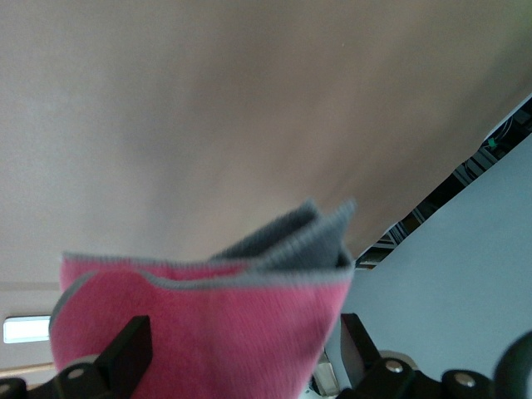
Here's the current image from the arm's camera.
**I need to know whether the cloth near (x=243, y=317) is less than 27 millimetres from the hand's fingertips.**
yes

